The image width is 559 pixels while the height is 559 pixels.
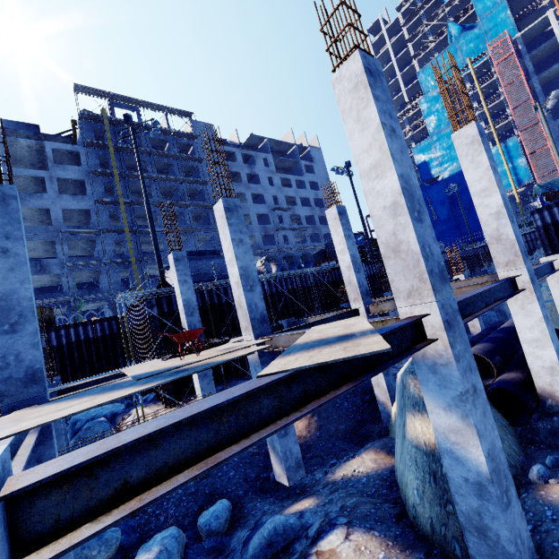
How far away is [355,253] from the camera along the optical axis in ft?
37.3

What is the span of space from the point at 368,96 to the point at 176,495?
36.3 ft

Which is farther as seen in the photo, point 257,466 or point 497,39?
point 497,39

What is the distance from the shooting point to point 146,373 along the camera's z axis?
4.84m

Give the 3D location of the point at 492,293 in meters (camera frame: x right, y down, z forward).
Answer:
(4.49, 0.29, 6.00)

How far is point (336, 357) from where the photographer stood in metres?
2.44

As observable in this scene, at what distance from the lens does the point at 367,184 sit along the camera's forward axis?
4557mm

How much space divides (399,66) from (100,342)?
8485 centimetres

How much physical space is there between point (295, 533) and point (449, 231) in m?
62.0

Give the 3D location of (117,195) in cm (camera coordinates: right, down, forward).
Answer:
(-2053, -1066, 3668)

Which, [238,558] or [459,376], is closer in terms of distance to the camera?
[459,376]

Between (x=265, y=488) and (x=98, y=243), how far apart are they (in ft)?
121

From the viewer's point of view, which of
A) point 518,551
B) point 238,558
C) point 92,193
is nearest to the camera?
point 518,551

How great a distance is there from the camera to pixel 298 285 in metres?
21.7

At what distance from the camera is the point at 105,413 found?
15.0 m

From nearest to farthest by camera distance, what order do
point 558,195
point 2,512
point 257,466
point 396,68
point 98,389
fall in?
1. point 2,512
2. point 98,389
3. point 257,466
4. point 558,195
5. point 396,68

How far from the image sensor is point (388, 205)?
170 inches

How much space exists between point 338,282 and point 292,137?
166 ft

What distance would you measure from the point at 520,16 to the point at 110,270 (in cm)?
7671

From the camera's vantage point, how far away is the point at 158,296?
52.1 feet

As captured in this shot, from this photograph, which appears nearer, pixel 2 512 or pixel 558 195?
pixel 2 512

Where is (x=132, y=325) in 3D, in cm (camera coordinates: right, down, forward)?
(-991, 310, 1940)

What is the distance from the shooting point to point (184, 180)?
44035mm
